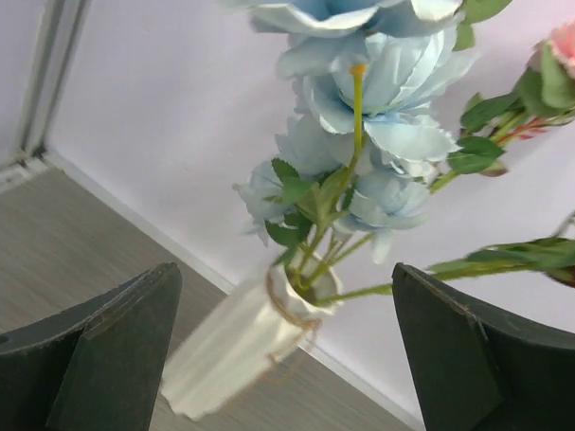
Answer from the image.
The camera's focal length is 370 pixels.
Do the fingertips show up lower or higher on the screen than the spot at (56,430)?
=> higher
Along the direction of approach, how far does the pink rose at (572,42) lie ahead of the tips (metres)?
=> about 0.192m
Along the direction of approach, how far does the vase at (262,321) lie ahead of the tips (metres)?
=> about 0.056m
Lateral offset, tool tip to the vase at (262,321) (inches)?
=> left: 0.9in
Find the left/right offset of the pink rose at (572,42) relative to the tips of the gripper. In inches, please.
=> right: 8.1in
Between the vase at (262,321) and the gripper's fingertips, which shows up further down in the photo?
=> the vase at (262,321)
